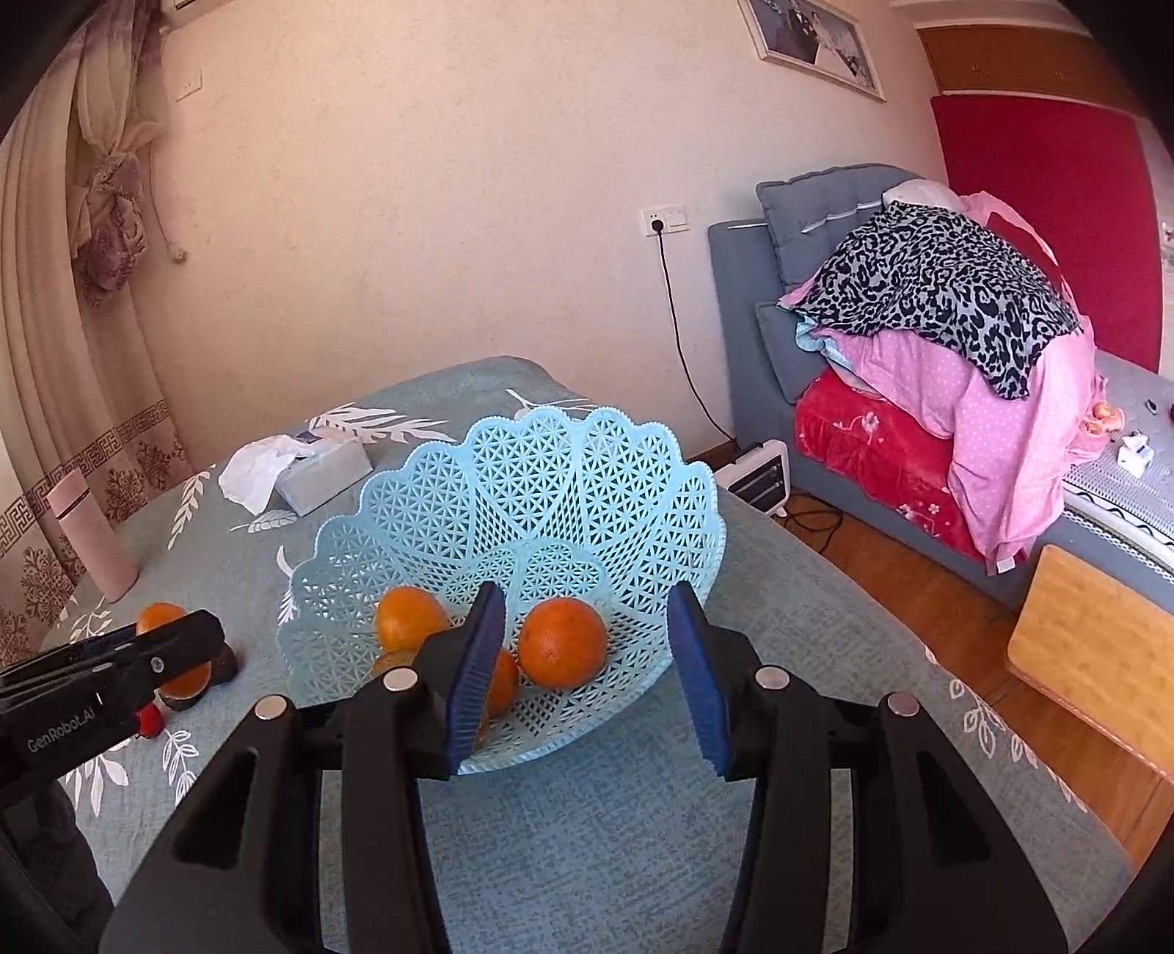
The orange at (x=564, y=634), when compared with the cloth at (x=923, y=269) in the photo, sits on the left.
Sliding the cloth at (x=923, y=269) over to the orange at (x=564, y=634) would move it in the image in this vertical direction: down.
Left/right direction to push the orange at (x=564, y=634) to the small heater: right.
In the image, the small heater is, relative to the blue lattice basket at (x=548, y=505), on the right.
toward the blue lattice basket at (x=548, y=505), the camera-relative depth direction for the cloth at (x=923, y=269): closer
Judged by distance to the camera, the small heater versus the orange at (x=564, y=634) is farther.
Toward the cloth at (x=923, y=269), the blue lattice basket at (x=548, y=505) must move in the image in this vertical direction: up.
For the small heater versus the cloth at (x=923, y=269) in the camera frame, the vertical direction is down.
